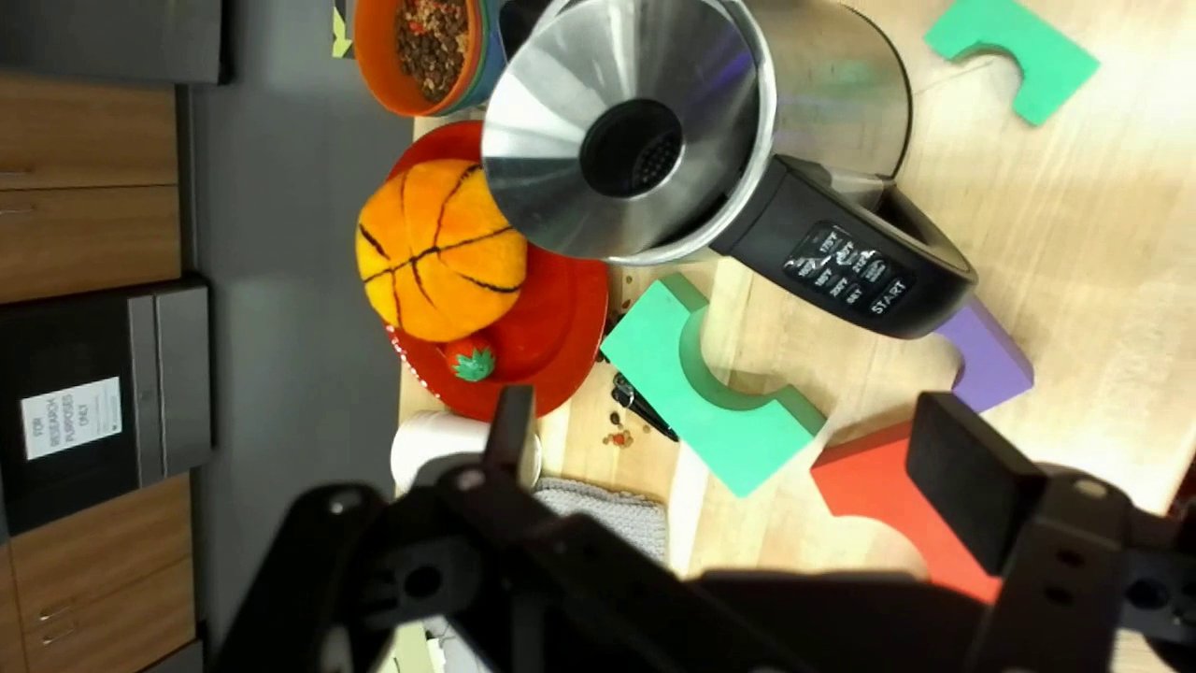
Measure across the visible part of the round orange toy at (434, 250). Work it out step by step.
Actual span: about 13.3 cm
Endpoints: (390, 180), (483, 328)
Apparent span = sqrt((483 - 390)^2 + (328 - 180)^2) = 175 px
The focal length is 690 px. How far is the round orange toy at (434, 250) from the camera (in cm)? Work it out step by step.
Distance from the camera = focal length * actual span / apparent span = 690 * 13.3 / 175 = 52.4 cm
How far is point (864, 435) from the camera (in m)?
0.469
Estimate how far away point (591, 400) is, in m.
0.576
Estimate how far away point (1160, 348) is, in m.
0.375
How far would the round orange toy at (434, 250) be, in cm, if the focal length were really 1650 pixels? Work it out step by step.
Distance from the camera = focal length * actual span / apparent span = 1650 * 13.3 / 175 = 125.4 cm
